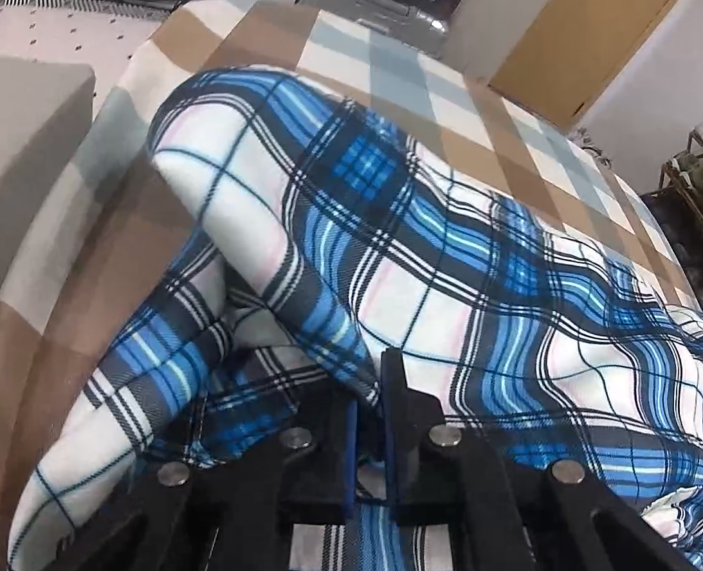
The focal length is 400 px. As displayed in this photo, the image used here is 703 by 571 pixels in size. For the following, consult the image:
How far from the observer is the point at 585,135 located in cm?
192.2

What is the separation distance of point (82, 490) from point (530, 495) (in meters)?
0.097

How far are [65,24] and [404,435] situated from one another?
4.666 ft

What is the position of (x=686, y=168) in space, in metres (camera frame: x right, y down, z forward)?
(1.343, -0.448, 1.126)

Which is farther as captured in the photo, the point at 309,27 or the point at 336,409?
the point at 309,27

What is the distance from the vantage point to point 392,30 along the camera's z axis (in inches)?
39.27

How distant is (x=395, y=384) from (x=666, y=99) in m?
2.339

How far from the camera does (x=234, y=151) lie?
9.9 centimetres

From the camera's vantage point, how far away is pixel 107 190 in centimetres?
12.7

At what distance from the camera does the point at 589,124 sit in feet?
6.476

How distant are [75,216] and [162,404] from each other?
0.076 m

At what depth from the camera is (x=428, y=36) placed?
101.3cm

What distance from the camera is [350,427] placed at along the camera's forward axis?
0.086 m

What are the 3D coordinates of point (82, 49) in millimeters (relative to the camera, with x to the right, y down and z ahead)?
(-751, -628, 763)

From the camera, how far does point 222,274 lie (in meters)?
0.111

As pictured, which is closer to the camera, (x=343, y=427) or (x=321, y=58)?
(x=343, y=427)

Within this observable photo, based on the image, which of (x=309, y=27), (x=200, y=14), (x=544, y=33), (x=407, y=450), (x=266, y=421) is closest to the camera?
(x=407, y=450)
